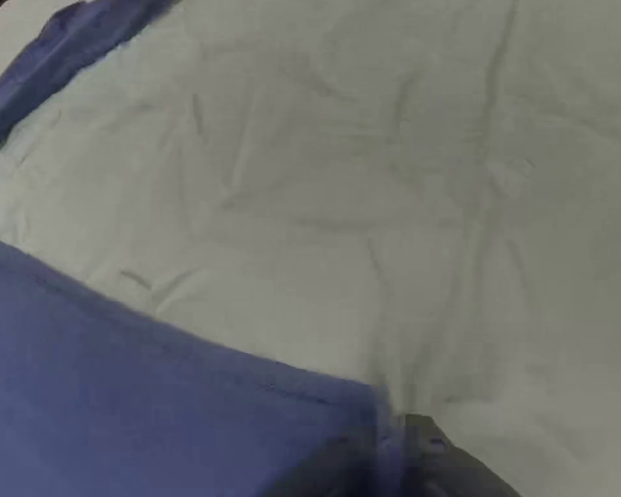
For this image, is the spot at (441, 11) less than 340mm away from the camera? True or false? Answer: True.
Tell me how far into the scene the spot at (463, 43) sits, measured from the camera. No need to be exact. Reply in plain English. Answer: The distance from the camera to the spot at (463, 43) is 19cm.
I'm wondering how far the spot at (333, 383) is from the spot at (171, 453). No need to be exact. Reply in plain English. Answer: A string stretched from the spot at (171, 453) to the spot at (333, 383) would measure 7cm.
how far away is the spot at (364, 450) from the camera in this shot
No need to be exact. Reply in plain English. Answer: The estimated depth of the spot at (364, 450) from the camera is 9cm.
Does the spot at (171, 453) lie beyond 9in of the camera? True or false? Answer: False.
